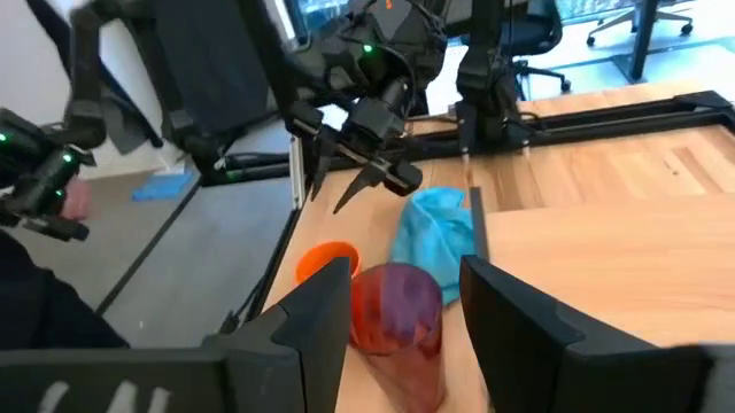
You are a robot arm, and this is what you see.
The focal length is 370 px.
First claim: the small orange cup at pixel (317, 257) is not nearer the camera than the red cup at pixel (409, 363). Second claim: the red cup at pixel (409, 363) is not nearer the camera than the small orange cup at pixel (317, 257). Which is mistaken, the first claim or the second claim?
the second claim
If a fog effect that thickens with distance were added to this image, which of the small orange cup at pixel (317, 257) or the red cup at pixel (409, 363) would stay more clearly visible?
the red cup
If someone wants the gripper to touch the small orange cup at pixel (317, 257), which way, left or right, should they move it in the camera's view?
left
